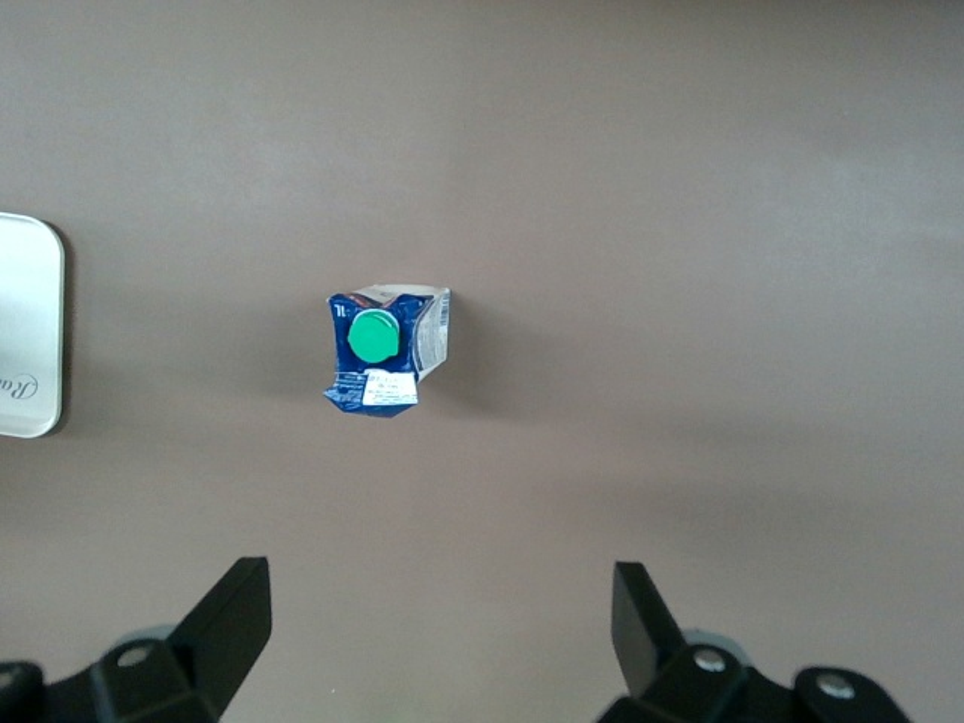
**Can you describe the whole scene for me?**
A blue and white carton with a green cap stands on a plain greyish-beige surface, seen from above. Part of a pale, rounded-corner object with some dark lettering shows at the left edge. Two black gripper fingers reach in from the bottom corners.

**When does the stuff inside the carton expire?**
I can't tell from this photo, since no expiry date is readable on it.

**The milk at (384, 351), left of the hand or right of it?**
Left

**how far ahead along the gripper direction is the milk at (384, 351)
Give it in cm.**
20.8 centimeters

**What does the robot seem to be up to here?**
It seems to be getting ready to pick something up, with its open gripper facing a small carton.

